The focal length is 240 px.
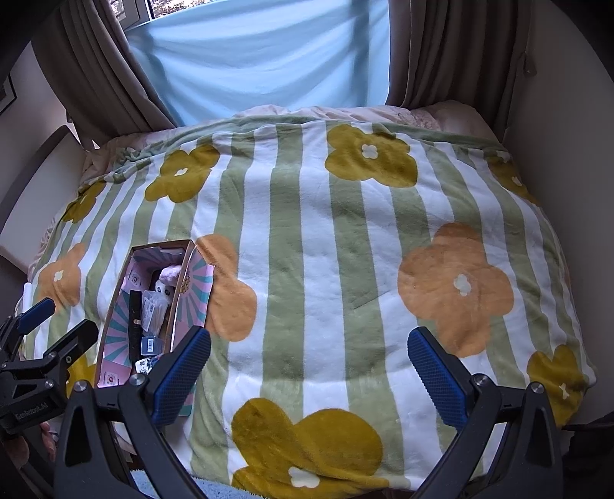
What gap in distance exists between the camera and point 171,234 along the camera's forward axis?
52.1 cm

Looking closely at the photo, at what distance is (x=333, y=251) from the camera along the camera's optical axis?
48.1cm

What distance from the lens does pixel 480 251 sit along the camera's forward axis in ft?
1.39

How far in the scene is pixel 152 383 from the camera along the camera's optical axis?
6.5cm

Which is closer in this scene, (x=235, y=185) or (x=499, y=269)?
(x=499, y=269)

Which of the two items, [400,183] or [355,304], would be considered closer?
[355,304]

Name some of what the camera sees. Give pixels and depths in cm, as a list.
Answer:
- striped flower blanket (326, 250): 48.4 cm
- open cardboard box (115, 338): 33.3 cm

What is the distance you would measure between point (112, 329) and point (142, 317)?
77mm

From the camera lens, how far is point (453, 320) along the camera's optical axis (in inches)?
14.61

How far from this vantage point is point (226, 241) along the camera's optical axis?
51.2cm

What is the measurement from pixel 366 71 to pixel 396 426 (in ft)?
3.93

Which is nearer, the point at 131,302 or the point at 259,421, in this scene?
the point at 259,421

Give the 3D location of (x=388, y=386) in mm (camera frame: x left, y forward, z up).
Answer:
(-133, 331, -203)

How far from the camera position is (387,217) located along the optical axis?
0.48 meters

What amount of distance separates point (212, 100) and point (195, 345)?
1.19 m

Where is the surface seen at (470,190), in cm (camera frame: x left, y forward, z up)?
(-39.4, 44.8, 17.3)

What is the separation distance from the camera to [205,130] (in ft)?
2.26

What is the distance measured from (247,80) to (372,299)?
1.03 meters
